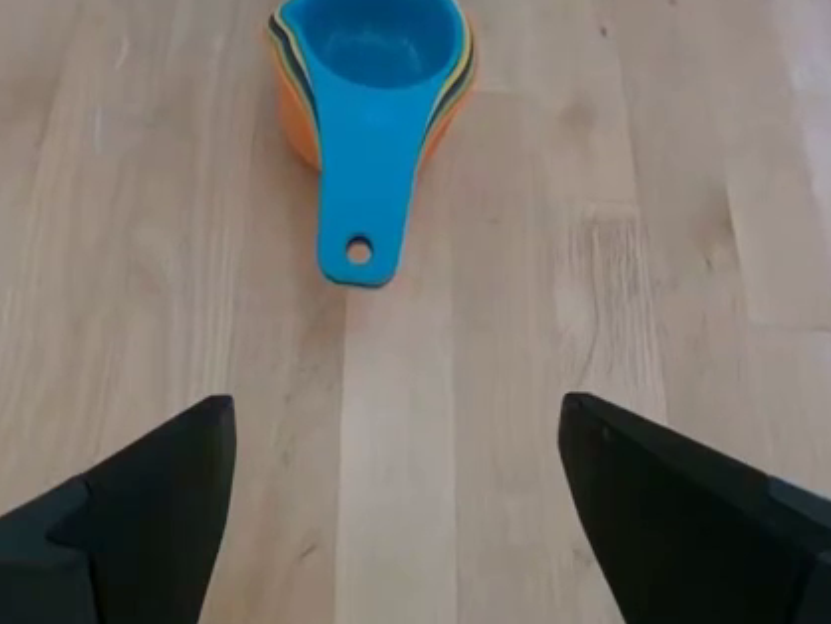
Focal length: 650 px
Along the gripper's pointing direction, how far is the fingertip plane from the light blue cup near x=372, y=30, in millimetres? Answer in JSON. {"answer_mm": 184}
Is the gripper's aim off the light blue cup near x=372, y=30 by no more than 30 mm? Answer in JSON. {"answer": false}
